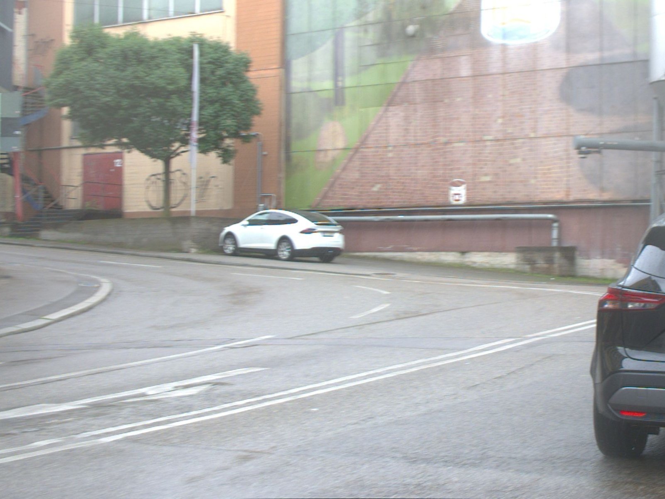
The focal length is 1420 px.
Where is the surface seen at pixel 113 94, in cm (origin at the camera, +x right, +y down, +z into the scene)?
(-769, -542, 5017)

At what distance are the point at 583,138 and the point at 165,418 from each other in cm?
3904

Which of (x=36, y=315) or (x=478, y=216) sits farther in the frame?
(x=478, y=216)

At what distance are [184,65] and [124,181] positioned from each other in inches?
508

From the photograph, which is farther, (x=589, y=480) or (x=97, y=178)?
(x=97, y=178)

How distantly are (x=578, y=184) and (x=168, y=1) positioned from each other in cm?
2119

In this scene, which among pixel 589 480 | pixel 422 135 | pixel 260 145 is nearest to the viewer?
pixel 589 480

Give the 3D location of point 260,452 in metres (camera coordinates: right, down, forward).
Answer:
(-0.48, 1.34, 9.46)

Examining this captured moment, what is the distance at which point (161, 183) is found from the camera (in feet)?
198

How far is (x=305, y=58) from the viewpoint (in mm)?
56145

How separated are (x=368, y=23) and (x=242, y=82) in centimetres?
593

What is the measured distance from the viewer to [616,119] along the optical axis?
157 ft

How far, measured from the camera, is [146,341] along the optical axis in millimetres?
17773

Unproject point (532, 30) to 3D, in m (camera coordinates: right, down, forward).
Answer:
(6.99, -7.61, 49.68)

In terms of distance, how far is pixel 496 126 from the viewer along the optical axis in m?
50.6

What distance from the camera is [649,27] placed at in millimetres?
46954

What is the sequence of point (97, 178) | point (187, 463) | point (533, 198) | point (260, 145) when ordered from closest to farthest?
point (187, 463)
point (533, 198)
point (260, 145)
point (97, 178)

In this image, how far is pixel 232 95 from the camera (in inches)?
2017

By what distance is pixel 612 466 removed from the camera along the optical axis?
8006mm

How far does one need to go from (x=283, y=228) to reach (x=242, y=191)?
35.3ft

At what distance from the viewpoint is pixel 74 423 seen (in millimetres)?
10840

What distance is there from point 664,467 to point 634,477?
0.19 metres

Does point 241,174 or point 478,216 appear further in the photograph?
point 241,174
